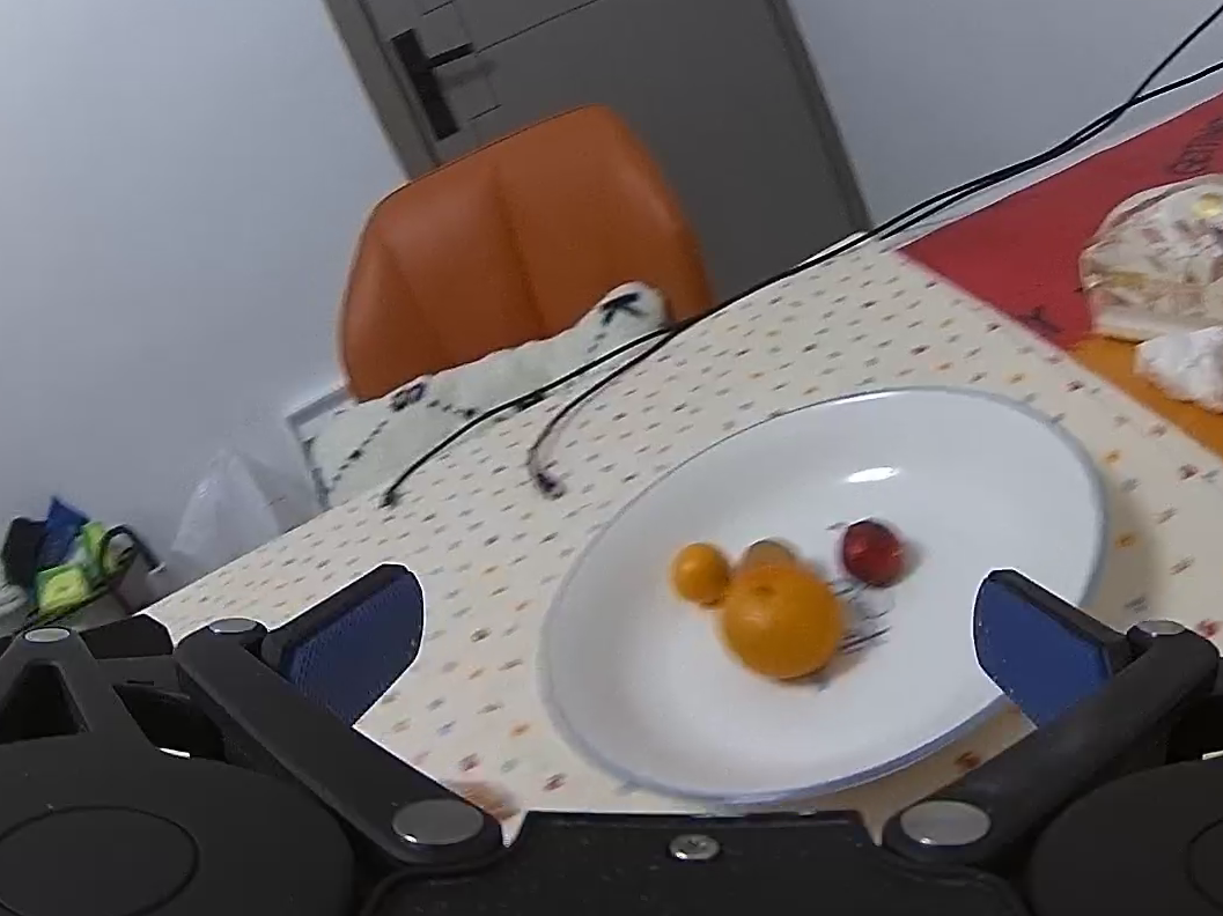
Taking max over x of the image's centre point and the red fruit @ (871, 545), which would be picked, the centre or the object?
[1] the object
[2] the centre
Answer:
[1] the object
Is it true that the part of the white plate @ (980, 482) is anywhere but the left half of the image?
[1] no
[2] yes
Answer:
[2] yes
